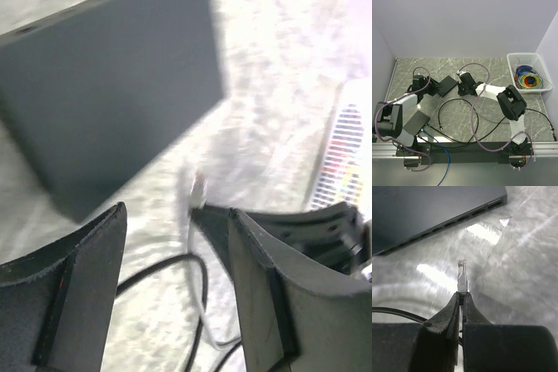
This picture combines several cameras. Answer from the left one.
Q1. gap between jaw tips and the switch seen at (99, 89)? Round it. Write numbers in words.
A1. eight centimetres

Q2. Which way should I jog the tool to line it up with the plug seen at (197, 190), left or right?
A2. right

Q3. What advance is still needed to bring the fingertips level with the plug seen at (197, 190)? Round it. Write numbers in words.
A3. eight centimetres

